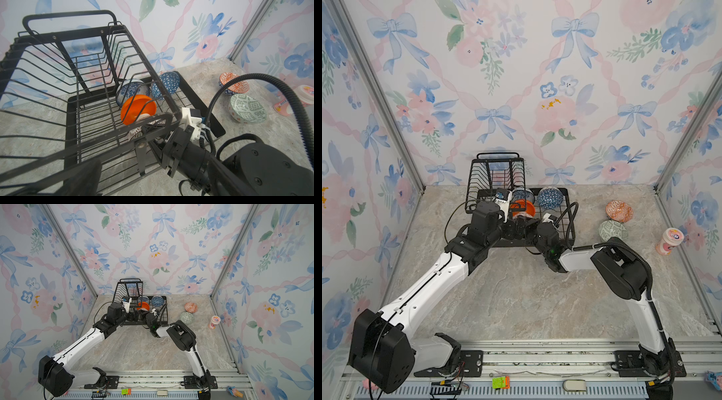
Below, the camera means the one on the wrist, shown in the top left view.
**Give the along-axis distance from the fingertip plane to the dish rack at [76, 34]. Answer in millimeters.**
Looks like 217 mm.

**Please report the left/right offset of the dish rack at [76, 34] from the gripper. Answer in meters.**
It's 0.168 m to the left.

